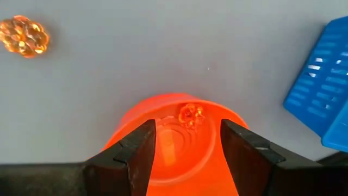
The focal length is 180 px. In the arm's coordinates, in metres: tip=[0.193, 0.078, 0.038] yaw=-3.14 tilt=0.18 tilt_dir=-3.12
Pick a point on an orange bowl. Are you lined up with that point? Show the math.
Orange bowl: at (164, 158)
Where the gripper would land: (176, 104)
Error right in the picture ≈ -0.011 m
Error up in the picture ≈ -0.053 m
Picture right, in the arm's axes = (cos(yaw), sin(yaw)) = (cos(-3.14), sin(-3.14)) = (-1.000, -0.002)
Picture up, in the arm's axes = (-sin(yaw), cos(yaw)) = (0.002, -1.000)
Move = error right × picture right + error up × picture up = -0.011 × (-1.000, -0.002) + (-0.053) × (0.002, -1.000) = (0.011, 0.053) m
Goal = tip + move = (0.193, 0.078) + (0.011, 0.053) = (0.204, 0.131) m
Distance to move = √(0.011² + 0.053²) = 0.054 m
Lined up (within 0.02 m)? 0.054 ≥ 0.02, so no
